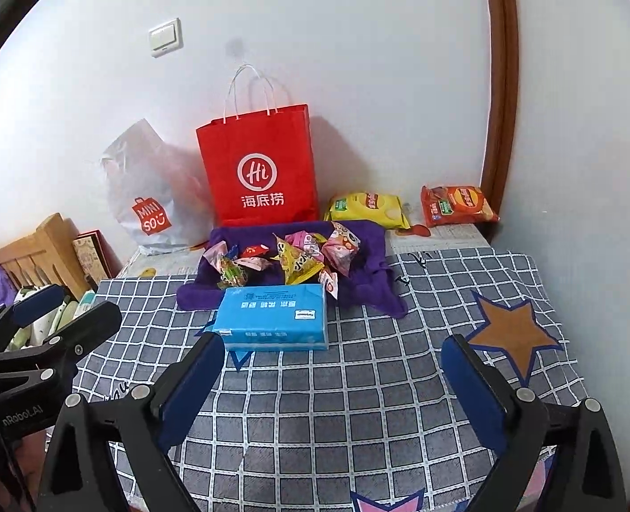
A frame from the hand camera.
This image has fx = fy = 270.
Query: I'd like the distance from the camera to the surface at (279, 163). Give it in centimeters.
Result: About 53.3 centimetres.
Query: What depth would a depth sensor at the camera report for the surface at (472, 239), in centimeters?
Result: About 54.9 centimetres.
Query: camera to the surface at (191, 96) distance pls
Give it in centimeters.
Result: About 53.6 centimetres.
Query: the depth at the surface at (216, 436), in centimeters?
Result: About 27.7 centimetres.
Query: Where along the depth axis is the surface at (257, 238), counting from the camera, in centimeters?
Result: About 60.0 centimetres.
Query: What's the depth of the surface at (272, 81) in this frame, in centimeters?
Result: About 52.6 centimetres.
